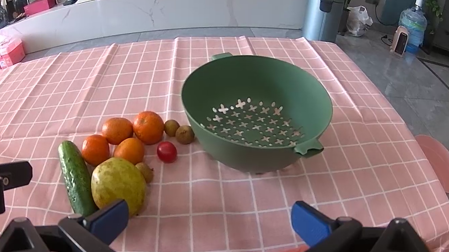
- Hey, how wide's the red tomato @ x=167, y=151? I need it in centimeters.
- 2.9 cm
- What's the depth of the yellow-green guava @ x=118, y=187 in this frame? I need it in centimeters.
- 24.9 cm
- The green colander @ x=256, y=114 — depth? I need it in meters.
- 0.409 m
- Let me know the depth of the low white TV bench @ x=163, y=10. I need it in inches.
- 62.1 in
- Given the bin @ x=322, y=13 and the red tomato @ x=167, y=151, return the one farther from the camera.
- the bin
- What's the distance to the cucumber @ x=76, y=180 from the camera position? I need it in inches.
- 10.7 in
